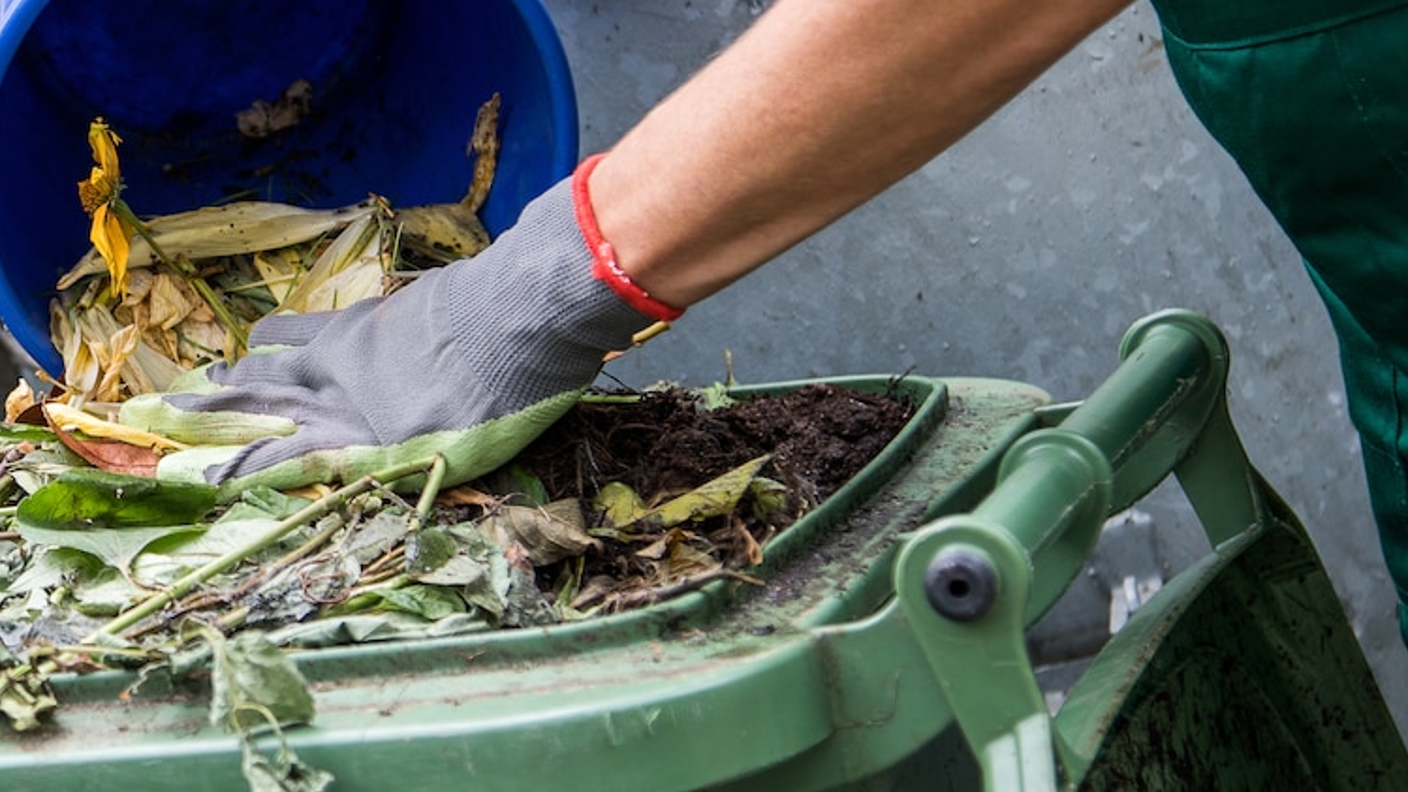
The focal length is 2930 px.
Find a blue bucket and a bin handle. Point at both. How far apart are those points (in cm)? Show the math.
Blue bucket: at (232, 61), depth ≈ 144.8 cm
Bin handle: at (1059, 537), depth ≈ 107.3 cm
Difference in the image plane ≈ 40.7 cm
Depth difference = 144.8 - 107.3 = 37.5 cm
Total distance = √(difference in the image plane² + depth difference²) = √(40.7² + 37.5²) = 55.3 cm
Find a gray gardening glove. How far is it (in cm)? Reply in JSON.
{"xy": [410, 367], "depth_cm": 117.6}
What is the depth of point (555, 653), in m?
1.04
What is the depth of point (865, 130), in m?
1.03
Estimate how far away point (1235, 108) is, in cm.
121.6
